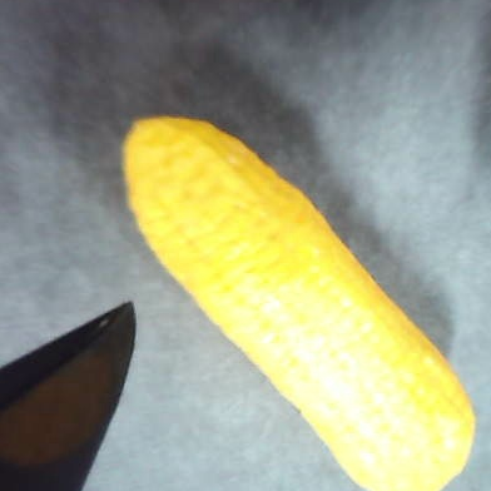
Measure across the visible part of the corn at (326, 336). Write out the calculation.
Physical size: about 13.0 cm
Edges: (137, 120), (451, 478)
Apparent size = sqrt((451 - 137)^2 + (478 - 120)^2) = 476 px
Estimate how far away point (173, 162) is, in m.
0.137
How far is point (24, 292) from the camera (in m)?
0.171
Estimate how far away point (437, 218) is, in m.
0.184
